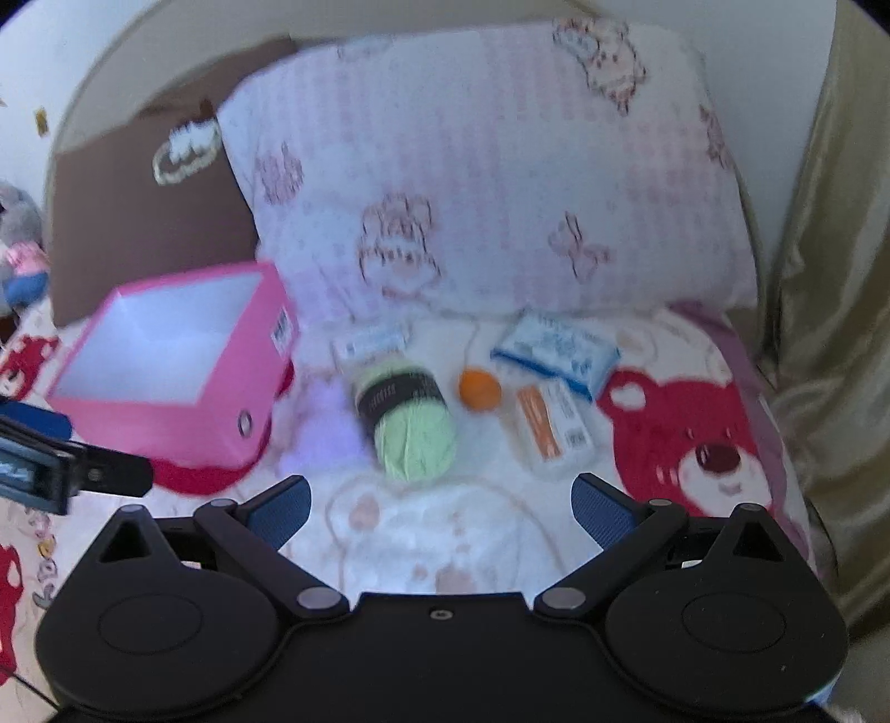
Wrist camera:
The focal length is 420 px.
**If I tell you to grab whichever is farther right in the image, which do you take, the blurred fluffy lilac ball at pixel x=323, y=423 or the small orange ball at pixel x=479, y=390?**
the small orange ball

**When shrinking the frame from the right edge only, which survives the crop longest, the blue-and-white tissue pack or the blurred fluffy lilac ball at pixel x=323, y=423?**
the blurred fluffy lilac ball

**If you walked around to the far side and faced the camera, would the blue-and-white tissue pack be on your right or left relative to the small white packet at pixel x=370, y=341?**
left

